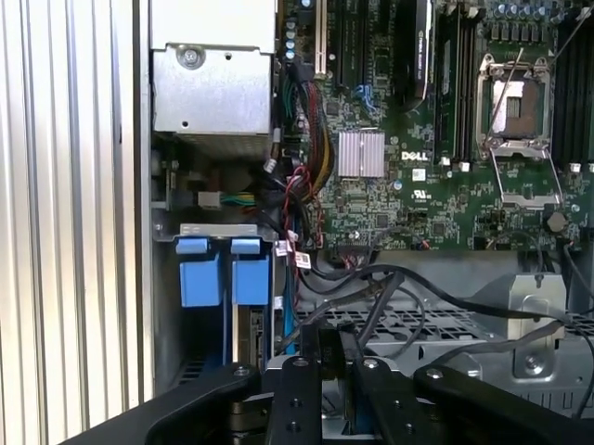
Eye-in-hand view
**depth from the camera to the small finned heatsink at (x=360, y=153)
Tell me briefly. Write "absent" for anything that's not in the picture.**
Depth: 34.6 centimetres.

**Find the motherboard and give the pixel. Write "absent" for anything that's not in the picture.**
(x=418, y=199)

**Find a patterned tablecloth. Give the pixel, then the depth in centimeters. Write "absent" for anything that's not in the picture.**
absent

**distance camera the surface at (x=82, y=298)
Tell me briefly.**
Looks like 35.6 centimetres.

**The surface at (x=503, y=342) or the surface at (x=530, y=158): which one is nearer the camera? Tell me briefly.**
It's the surface at (x=503, y=342).

